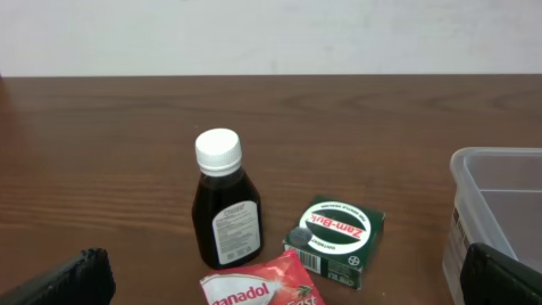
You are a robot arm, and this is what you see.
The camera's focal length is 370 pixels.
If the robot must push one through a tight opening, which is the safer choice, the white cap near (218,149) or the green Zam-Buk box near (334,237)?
the white cap
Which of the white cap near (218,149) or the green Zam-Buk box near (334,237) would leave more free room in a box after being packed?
the white cap
